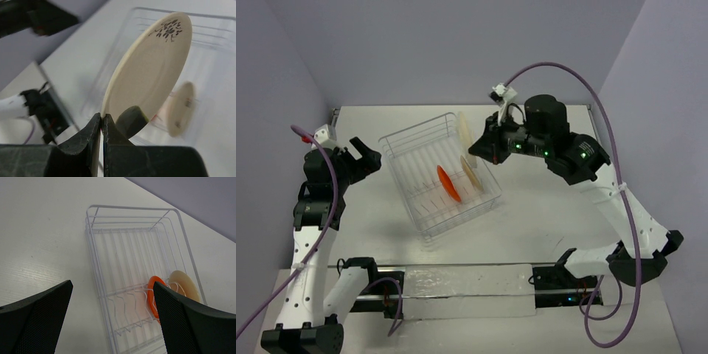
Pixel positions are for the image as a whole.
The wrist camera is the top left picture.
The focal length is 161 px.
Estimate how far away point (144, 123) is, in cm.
21.2
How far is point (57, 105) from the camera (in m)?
0.633
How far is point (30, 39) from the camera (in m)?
0.682
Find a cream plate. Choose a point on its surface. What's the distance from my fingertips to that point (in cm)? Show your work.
Where the fingertips would meet: at (103, 116), depth ~ 14.9 cm
Cream plate: at (150, 69), depth ~ 18.1 cm
Ahead = object depth - fingertip depth = 18.1 - 14.9 = 3.2 cm
Right of the fingertips ~ 5.2 cm
Down from the fingertips ~ -5.0 cm
Total distance = sqrt(ahead**2 + right**2 + down**2) = sqrt(3.2**2 + 5.2**2 + (-5.0)**2) = 7.9 cm
